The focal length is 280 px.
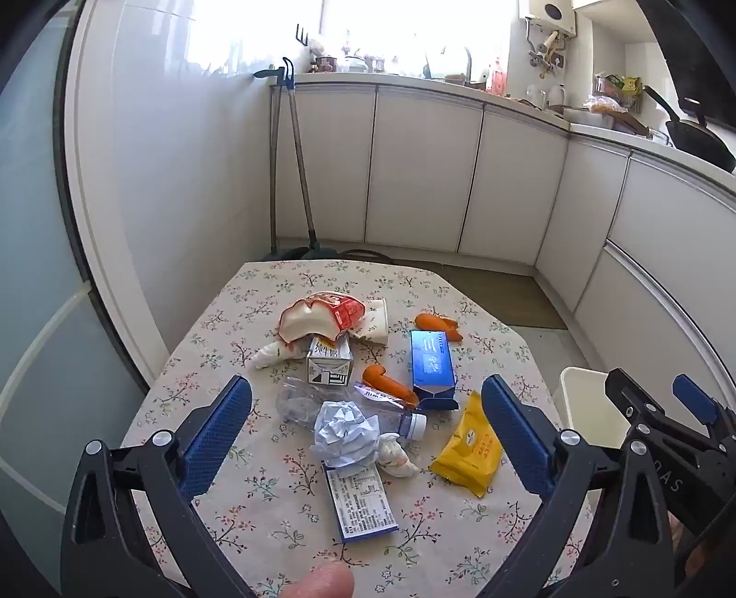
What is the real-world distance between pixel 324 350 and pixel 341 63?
1437 millimetres

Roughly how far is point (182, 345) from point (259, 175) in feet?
2.414

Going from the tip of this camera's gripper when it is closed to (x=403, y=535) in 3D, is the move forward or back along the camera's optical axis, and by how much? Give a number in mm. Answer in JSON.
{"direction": "forward", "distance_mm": 86}

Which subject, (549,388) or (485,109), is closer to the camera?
(549,388)

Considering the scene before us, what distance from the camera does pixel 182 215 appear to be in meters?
0.548

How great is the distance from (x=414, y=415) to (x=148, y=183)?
630mm

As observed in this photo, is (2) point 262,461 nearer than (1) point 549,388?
Yes

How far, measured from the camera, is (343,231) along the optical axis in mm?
1159

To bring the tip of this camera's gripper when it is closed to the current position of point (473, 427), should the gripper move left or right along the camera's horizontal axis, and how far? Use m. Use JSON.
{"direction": "right", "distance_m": 0.135}

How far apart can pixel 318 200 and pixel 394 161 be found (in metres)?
0.340

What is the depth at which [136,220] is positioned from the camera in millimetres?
403

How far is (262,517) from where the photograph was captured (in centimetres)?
21.8

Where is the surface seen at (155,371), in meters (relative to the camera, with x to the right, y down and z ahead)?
(-0.345, 0.116, 0.356)

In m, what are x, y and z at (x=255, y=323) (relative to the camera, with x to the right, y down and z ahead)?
(-0.194, 0.039, 0.464)

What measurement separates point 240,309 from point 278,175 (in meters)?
0.749

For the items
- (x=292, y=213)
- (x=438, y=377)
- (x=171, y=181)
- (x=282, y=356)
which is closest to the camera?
(x=438, y=377)

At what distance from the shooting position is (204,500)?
0.217m

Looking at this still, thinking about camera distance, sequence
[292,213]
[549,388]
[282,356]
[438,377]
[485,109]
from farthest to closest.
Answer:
[292,213], [485,109], [549,388], [282,356], [438,377]

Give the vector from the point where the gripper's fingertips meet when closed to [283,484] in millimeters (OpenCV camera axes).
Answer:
(-93, 168, 124)

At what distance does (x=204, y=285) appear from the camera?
682 mm

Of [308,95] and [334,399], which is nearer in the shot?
[334,399]

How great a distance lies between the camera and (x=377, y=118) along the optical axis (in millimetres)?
882

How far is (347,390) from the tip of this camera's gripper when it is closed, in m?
0.214

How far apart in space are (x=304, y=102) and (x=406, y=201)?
1.841 ft

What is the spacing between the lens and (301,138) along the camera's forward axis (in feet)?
3.067

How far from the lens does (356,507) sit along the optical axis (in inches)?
9.00

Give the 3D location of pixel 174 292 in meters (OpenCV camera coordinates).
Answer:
(-0.454, -0.020, 0.556)
